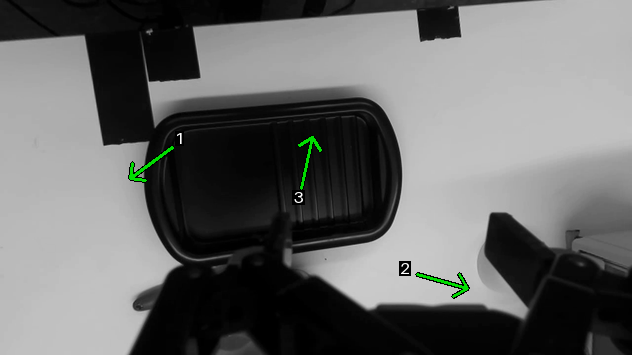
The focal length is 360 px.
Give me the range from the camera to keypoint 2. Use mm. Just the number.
449

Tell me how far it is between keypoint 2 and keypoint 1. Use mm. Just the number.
407

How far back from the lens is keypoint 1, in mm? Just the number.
365

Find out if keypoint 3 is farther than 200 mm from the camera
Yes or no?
yes

